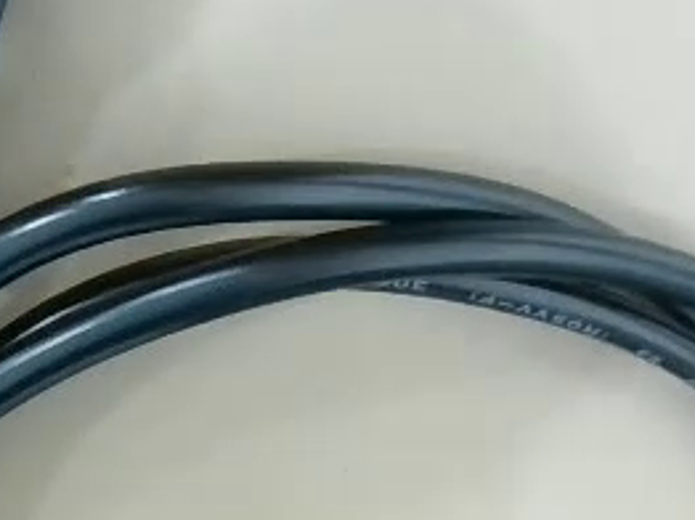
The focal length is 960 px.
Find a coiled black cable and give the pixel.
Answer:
(290, 258)

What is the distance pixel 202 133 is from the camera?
11.9cm

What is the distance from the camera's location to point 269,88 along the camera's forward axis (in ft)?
0.393

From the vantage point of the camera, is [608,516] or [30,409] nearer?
[30,409]

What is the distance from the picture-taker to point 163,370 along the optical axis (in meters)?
0.125

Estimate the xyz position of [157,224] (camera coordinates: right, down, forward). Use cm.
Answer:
(-2.1, -0.4, 10.6)

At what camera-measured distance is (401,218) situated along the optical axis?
114 millimetres

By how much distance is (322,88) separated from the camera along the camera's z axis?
12.1 centimetres

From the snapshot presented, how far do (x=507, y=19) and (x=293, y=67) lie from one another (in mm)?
29

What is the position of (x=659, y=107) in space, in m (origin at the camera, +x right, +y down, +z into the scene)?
(0.044, -0.022, 0.132)

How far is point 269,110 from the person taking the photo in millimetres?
120

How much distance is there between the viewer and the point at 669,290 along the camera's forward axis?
122 mm

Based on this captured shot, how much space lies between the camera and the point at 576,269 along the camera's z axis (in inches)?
4.60

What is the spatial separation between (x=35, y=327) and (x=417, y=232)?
0.046m

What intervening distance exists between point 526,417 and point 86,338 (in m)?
0.067

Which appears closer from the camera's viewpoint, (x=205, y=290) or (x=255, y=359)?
(x=205, y=290)

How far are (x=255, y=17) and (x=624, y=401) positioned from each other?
0.255ft
